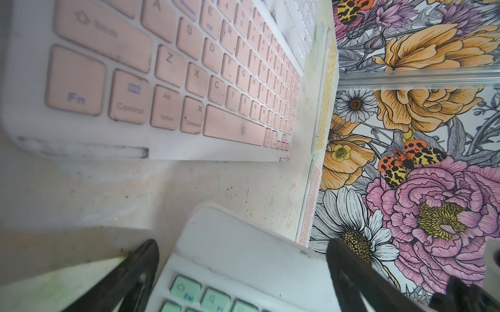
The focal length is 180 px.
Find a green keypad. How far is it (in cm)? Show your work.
Position in the image: (185, 289)
Edge pixels: (173, 284), (198, 294)
Size in pixels = sqrt((198 - 173)**2 + (294 - 284)**2) = 27 px
Actual size ~ 1.4 cm
Depth = focal length * actual size / size in pixels = 180 * 1.4 / 27 = 9.3 cm
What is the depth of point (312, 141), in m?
0.383
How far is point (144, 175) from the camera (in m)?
0.084
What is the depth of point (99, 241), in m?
0.073
